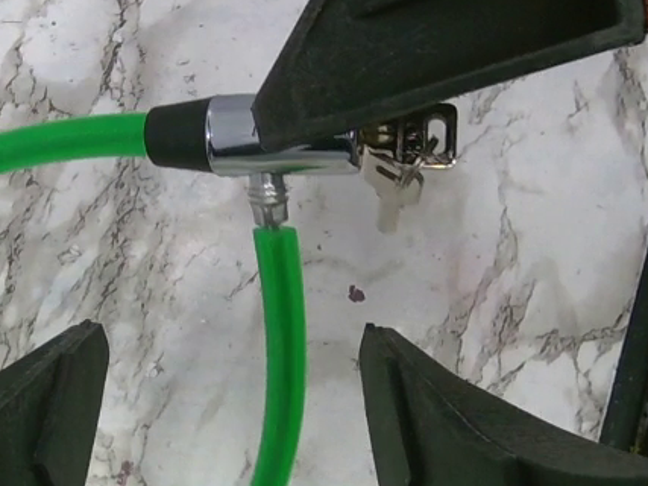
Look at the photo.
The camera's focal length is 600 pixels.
Input: From the viewpoint of someone looking back toward the camera, is the key near column 399, row 176 right of the cylinder near column 234, row 138?
(1) yes (2) no
Output: (2) no
Input: A lid slides in horizontally and hides the cylinder near column 234, row 138 only after hiding the key near column 399, row 176. From which side of the image does it enter: left or right?
(1) right (2) left
Output: (1) right
